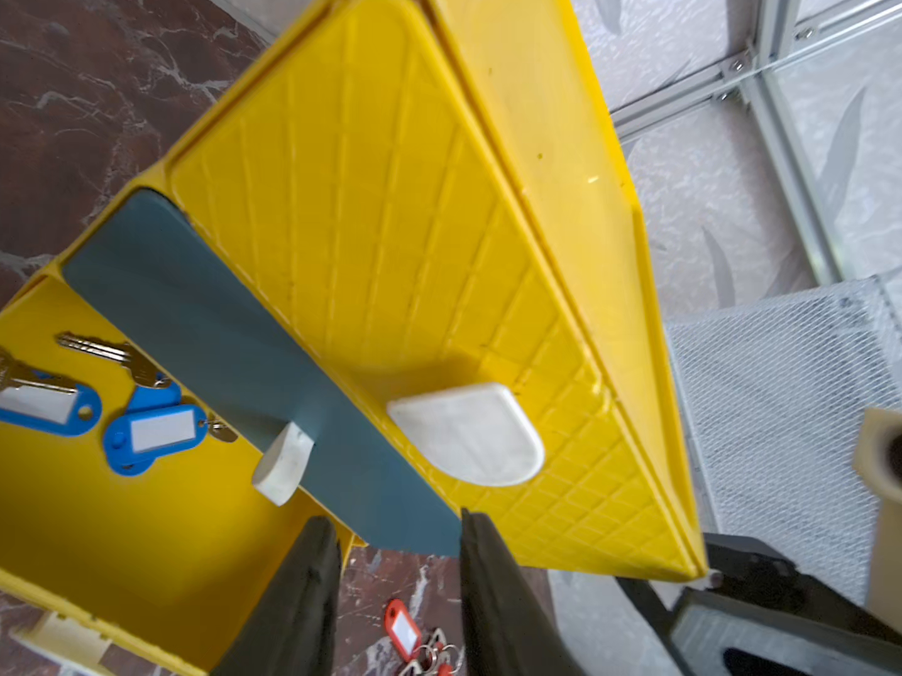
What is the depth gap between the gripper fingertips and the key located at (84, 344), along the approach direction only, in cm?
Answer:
About 10.9 centimetres along the axis.
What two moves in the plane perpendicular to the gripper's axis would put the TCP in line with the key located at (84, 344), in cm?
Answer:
It's 15.1 centimetres left and 2.2 centimetres down.
